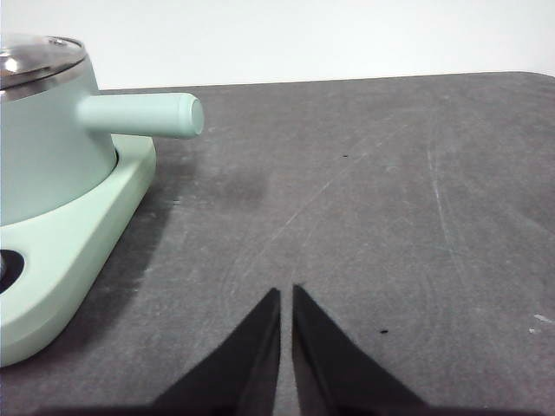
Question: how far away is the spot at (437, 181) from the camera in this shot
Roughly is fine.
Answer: The depth is 40 cm.

